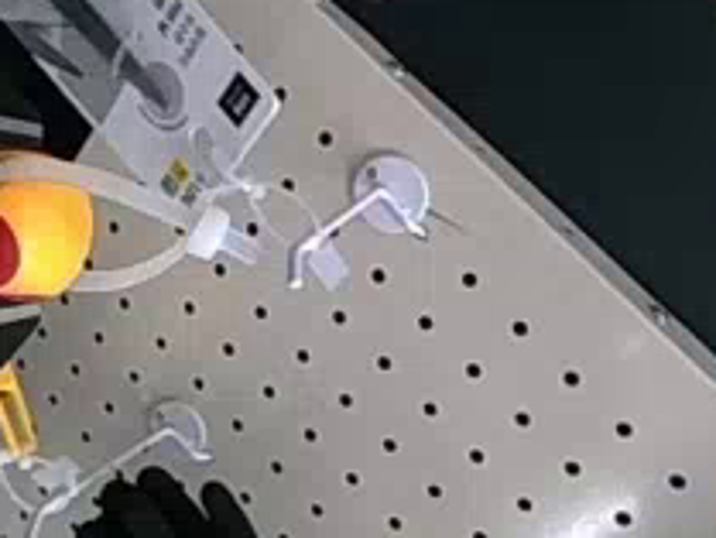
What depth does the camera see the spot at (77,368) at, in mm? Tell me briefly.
I'd estimate 420 mm.
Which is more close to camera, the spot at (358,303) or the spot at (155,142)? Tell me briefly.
It's the spot at (155,142).
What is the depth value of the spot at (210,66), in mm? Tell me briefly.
Somewhere near 242 mm.
